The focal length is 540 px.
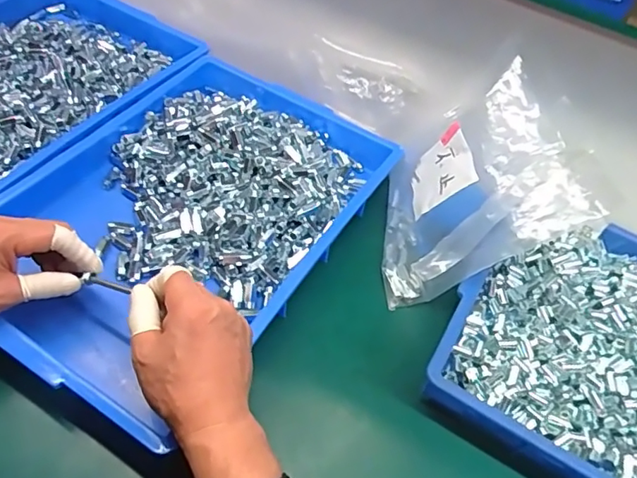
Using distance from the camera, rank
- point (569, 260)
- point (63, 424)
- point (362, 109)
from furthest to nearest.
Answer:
point (362, 109) → point (569, 260) → point (63, 424)

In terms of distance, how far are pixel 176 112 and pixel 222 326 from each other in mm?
339

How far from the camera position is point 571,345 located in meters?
0.503

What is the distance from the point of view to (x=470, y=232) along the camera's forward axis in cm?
49.0

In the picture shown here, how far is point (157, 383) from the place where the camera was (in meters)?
0.360

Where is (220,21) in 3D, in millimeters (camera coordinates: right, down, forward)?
(-133, -294, 717)

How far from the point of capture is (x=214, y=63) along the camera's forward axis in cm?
68.2

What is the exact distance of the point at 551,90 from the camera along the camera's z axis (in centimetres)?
51.4

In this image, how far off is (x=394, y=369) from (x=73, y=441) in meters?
0.281

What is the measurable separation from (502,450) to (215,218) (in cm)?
33.7

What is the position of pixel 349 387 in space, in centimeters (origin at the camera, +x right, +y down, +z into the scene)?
(2.7, 13.2, 47.8)

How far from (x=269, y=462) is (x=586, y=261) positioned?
395 mm

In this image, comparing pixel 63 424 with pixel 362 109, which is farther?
pixel 362 109

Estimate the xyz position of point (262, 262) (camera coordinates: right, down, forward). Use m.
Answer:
(-0.056, 0.023, 0.525)

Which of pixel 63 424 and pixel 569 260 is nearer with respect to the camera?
pixel 63 424

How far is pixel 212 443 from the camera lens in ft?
1.124

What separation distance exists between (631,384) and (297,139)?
402 mm

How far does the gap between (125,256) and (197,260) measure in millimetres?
71

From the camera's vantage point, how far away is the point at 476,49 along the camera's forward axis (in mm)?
550

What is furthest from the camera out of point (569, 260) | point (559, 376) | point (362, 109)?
point (362, 109)

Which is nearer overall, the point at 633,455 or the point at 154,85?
the point at 633,455

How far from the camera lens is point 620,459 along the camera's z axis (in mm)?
444

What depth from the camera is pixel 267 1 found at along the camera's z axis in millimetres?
664
